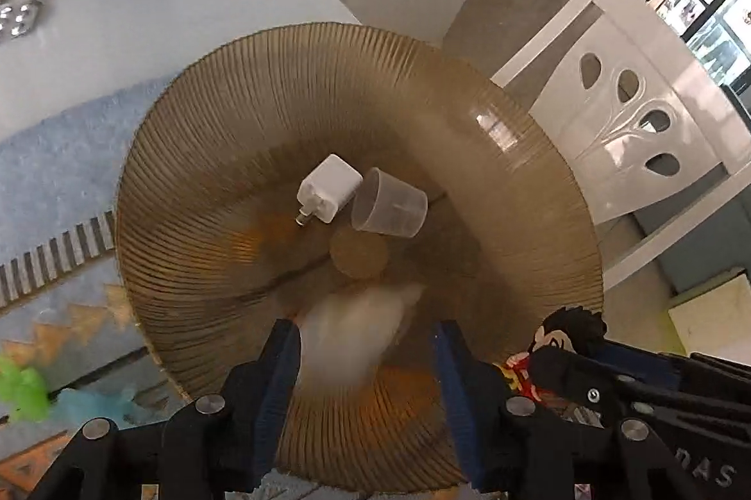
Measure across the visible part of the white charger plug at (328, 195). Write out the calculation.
True span ~ 2.8 cm
Edge pixels: (306, 176), (342, 207)
Span in the image = sqrt((342 - 306)**2 + (207 - 176)**2) = 48 px
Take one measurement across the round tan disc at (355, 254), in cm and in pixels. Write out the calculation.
True span ~ 3.8 cm
Edge pixels: (329, 247), (387, 264)
Span in the image = sqrt((387 - 329)**2 + (264 - 247)**2) = 60 px
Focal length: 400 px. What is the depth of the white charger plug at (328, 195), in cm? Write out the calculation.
Depth = focal length * true span / span in the image = 400 * 2.8 / 48 = 23.3 cm
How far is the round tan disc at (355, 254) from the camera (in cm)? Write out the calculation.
Depth = focal length * true span / span in the image = 400 * 3.8 / 60 = 25.3 cm
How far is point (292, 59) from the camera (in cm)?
22.6
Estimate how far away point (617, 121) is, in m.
0.459
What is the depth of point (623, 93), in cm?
45.5
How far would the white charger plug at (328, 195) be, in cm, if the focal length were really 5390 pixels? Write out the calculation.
Depth = focal length * true span / span in the image = 5390 * 2.8 / 48 = 314.4 cm
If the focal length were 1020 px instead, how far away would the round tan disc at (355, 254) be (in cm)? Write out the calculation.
Depth = focal length * true span / span in the image = 1020 * 3.8 / 60 = 64.6 cm
